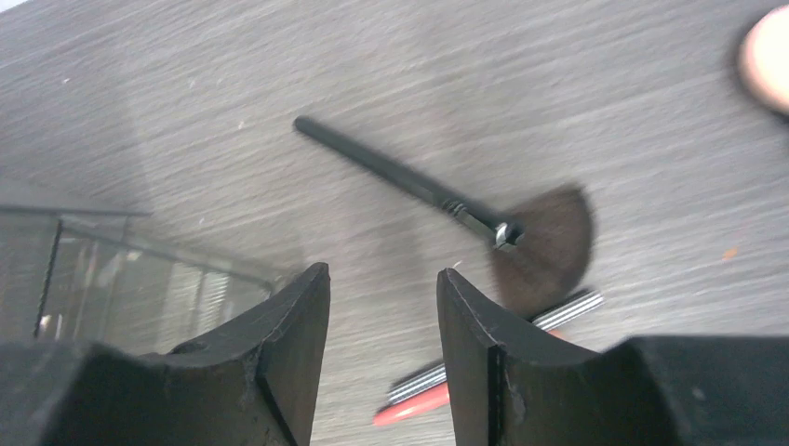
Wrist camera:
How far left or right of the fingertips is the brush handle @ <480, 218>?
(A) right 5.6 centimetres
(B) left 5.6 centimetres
(A)
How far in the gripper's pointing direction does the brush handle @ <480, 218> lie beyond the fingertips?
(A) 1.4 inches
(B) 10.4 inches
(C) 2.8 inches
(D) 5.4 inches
(C)
